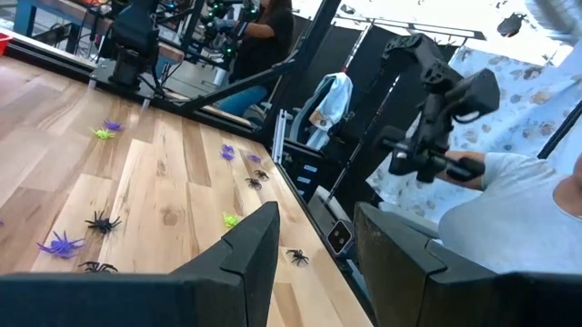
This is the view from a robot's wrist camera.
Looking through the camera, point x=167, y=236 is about 0.345 m away.
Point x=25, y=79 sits 0.510 m from the camera.
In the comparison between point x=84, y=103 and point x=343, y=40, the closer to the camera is point x=84, y=103.
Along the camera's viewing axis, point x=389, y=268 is 0.076 m out.
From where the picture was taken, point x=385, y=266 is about 0.078 m away.
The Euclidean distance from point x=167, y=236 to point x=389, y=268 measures 0.324 m.
